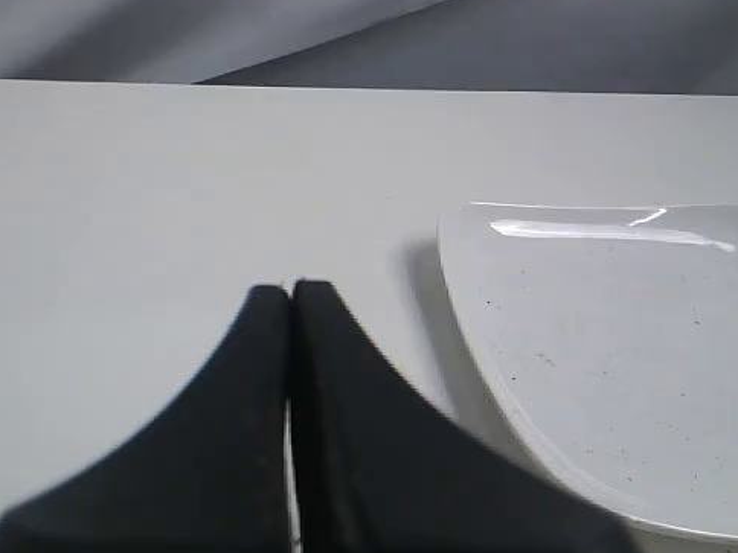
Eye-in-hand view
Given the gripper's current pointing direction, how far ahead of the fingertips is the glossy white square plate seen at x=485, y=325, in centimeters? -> 24.8 cm
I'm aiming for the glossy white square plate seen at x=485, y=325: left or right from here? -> Right
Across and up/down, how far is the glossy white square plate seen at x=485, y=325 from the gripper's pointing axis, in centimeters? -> Right 10.6 cm / down 14.9 cm
